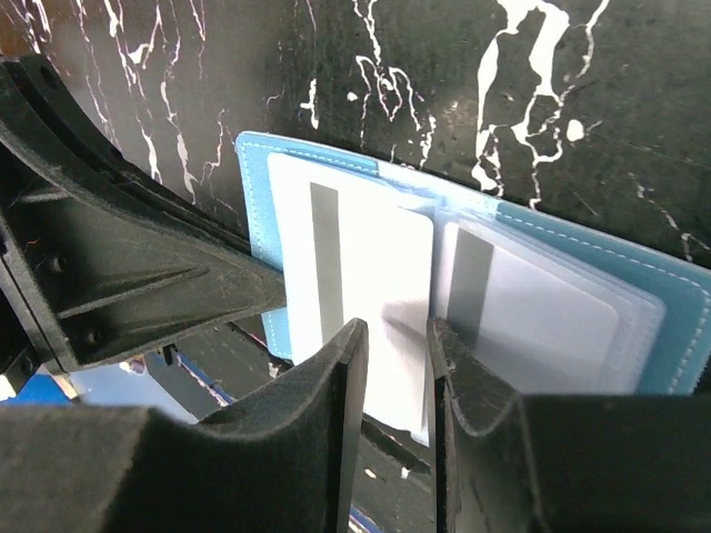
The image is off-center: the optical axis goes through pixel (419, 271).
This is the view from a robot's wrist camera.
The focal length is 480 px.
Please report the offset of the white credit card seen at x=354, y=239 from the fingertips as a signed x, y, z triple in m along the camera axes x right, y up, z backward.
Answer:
(-0.013, 0.028, -0.009)
